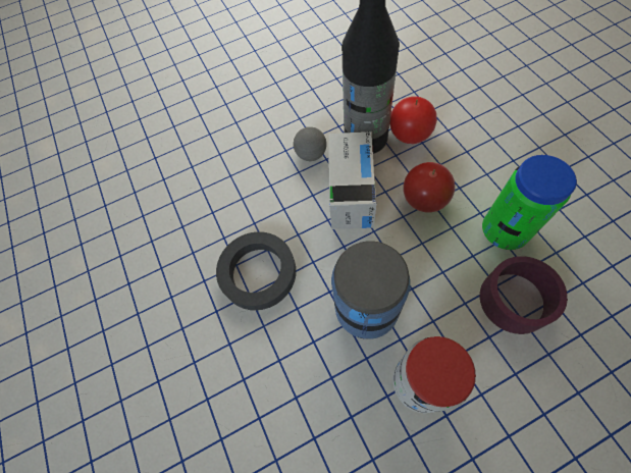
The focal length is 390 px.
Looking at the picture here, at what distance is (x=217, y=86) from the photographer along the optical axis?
0.765m

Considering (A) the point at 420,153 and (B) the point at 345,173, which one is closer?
(B) the point at 345,173

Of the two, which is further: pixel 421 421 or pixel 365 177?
pixel 365 177

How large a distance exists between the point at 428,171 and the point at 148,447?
1.715ft

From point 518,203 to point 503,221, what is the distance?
0.165 feet

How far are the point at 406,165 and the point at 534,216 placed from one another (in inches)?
9.04

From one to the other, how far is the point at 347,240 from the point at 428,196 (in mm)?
136

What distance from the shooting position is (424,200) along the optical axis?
560 mm

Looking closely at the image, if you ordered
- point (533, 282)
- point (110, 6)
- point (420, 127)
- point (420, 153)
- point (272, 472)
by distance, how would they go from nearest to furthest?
point (272, 472)
point (533, 282)
point (420, 127)
point (420, 153)
point (110, 6)

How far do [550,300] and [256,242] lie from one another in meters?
0.412

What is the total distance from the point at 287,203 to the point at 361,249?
22.8 cm

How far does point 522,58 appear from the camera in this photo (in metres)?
0.731

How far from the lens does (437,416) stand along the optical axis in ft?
1.591

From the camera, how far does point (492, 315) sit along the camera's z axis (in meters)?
0.515

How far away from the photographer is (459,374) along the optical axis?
15.13 inches

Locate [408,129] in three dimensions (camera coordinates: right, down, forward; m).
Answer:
(0.147, -0.169, 0.618)

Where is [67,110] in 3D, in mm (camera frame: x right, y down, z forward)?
(-486, -247, 770)

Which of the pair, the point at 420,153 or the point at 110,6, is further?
the point at 110,6

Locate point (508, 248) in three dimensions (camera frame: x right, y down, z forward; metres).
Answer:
(0.277, 0.017, 0.560)

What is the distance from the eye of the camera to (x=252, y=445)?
1.603 ft

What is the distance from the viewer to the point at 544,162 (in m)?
0.463

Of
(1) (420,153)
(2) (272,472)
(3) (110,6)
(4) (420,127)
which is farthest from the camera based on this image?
(3) (110,6)

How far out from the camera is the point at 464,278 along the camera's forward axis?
1.830 ft
